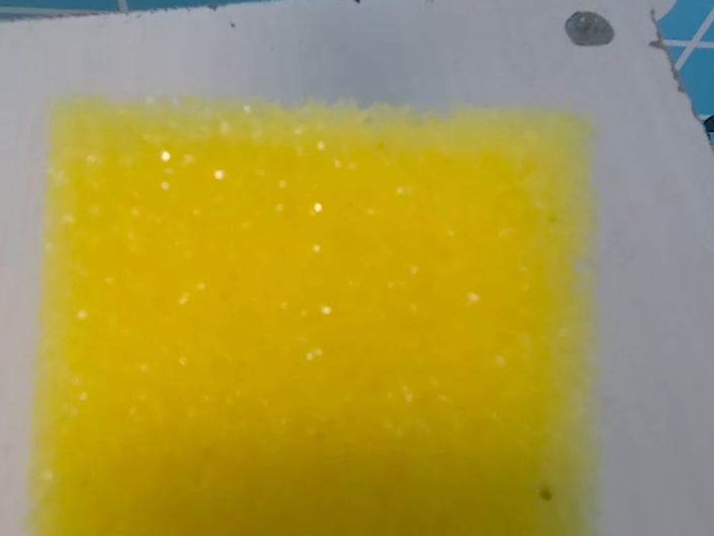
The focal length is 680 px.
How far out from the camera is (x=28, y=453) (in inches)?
4.89

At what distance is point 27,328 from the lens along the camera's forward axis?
0.446 feet

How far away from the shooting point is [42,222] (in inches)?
5.82

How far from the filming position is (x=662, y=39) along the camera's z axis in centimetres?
18.4

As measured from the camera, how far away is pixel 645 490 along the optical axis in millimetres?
130

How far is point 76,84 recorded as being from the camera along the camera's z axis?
6.56 inches

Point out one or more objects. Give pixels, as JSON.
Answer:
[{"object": "long yellow sponge", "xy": [310, 361]}]

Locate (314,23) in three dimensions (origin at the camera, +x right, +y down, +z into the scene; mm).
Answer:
(-12, -61, 180)

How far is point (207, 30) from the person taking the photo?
6.98 inches

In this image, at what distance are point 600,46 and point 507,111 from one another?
0.03 meters

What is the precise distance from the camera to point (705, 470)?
13.3 cm

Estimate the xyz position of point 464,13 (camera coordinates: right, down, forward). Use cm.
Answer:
(2.8, -6.4, 18.5)
